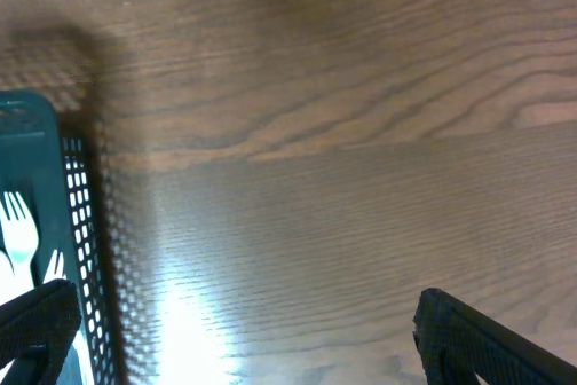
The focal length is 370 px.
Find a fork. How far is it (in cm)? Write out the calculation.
Location: (16, 220)
Opposite edges: (4, 244), (38, 237)
Size in the image = √((38 - 4)² + (244 - 237)²) = 35 px
Physical size ≈ 2.6 cm
Depth = focal length × physical size / size in the image = 370 × 2.6 / 35 = 27.5 cm
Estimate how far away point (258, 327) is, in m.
0.309
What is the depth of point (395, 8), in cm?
29.6
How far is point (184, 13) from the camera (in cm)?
29.0
